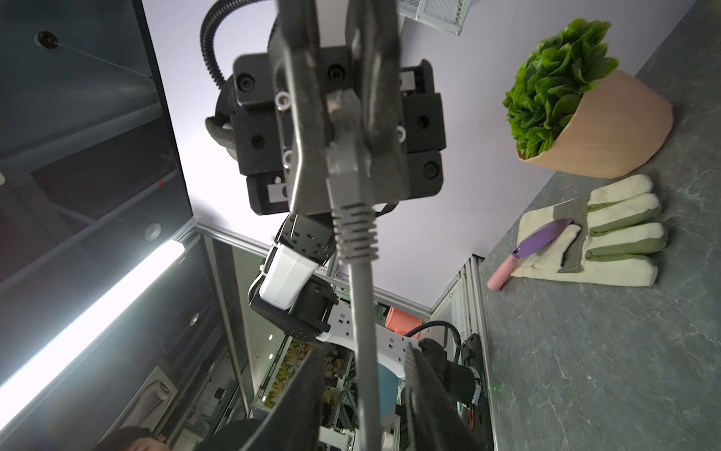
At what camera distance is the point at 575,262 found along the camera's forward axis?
1.201ft

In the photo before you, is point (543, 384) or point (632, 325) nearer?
point (632, 325)

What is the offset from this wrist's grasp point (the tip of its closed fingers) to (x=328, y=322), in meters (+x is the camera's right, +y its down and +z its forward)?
(-0.059, 0.116, 0.335)

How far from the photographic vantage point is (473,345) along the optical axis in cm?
56.1

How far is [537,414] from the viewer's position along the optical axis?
0.362 meters

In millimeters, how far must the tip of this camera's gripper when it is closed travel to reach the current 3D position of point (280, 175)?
89

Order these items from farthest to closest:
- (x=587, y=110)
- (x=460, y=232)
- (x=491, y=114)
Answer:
(x=460, y=232) > (x=491, y=114) > (x=587, y=110)

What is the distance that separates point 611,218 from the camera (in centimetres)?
33.0

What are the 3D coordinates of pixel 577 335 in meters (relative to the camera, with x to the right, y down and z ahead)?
(0.287, 0.150, 0.341)

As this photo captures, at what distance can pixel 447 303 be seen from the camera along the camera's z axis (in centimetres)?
78.1

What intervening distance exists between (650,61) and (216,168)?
3.074 ft

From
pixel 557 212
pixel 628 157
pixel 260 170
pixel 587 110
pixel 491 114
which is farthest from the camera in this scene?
pixel 491 114

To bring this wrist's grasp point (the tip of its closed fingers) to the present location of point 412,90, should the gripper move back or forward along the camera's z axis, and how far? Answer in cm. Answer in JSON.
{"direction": "forward", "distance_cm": 3.9}

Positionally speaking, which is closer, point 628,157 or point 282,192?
point 282,192

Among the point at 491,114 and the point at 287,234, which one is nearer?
the point at 287,234

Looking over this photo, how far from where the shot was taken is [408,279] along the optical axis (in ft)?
2.818

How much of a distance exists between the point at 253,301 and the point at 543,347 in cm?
44.9

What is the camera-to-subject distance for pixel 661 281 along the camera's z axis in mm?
268

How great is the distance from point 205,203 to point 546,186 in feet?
3.171

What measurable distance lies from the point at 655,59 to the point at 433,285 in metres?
0.670

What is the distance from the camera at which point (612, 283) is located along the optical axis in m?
0.312

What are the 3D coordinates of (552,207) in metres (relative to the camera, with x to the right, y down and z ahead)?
(0.341, -0.016, 0.461)

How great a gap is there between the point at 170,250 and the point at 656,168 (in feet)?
3.594

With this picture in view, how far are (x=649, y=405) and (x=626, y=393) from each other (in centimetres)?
2.1

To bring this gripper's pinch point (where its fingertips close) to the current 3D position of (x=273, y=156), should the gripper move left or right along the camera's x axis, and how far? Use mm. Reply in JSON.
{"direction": "left", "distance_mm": 43}

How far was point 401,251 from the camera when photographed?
2.582ft

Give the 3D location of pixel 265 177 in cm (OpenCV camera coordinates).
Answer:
(-5.0, -1.9, 12.8)
